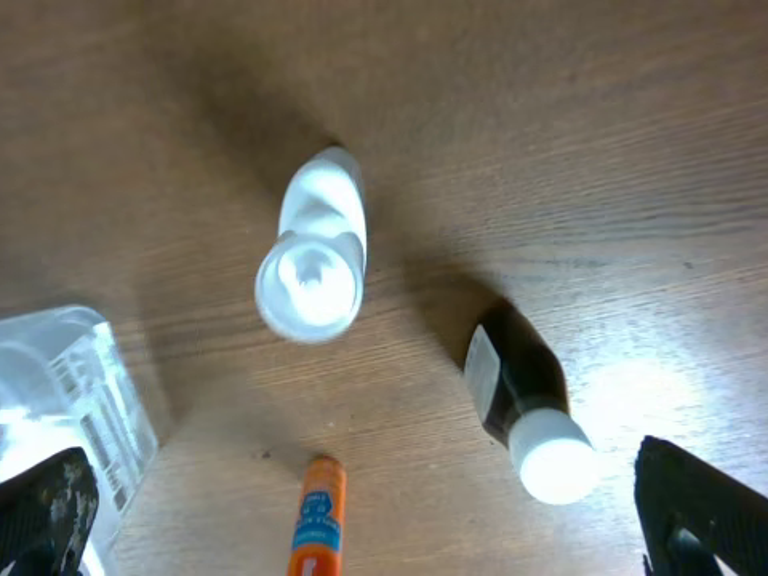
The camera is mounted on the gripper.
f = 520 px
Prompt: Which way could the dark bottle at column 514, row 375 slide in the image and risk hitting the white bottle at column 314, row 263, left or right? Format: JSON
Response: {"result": "left"}

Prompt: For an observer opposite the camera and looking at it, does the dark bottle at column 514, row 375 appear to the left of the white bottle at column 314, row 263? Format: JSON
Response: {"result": "yes"}

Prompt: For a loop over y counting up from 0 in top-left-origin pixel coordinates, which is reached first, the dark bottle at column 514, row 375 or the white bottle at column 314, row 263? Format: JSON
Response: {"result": "the white bottle"}

